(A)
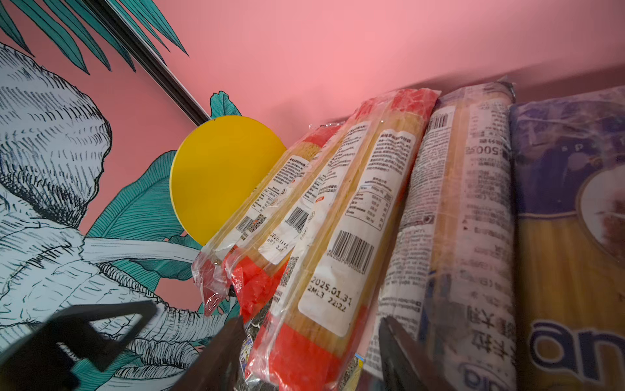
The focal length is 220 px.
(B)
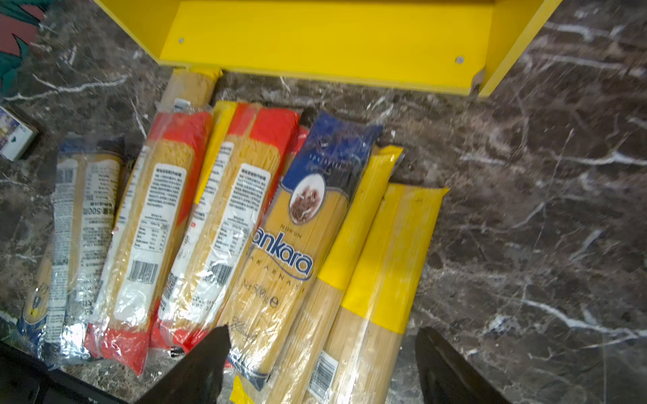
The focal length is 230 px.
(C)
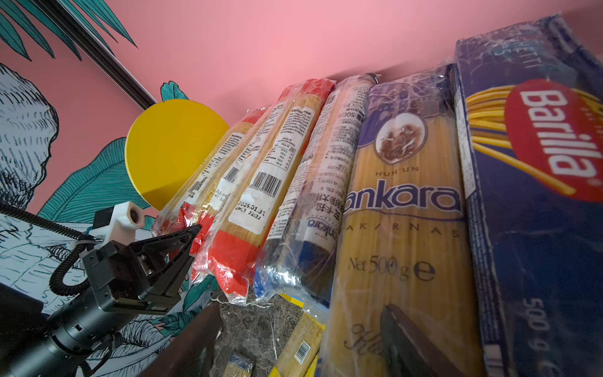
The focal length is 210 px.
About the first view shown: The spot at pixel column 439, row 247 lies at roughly 12.3 cm from the camera.
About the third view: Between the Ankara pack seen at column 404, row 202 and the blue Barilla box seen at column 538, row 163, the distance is 5.8 cm.
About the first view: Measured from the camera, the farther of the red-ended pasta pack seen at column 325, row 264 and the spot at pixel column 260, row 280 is the spot at pixel column 260, row 280.
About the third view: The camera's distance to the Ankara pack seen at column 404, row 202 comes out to 13.1 cm.
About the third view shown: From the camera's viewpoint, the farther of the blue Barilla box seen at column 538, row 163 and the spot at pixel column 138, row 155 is the spot at pixel column 138, row 155.
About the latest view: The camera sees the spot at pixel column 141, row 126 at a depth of 32.5 cm.
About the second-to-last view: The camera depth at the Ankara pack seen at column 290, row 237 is 24.0 cm.
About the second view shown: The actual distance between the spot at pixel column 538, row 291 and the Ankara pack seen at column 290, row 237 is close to 25.9 cm.
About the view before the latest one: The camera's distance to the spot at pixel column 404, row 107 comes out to 29.8 cm.
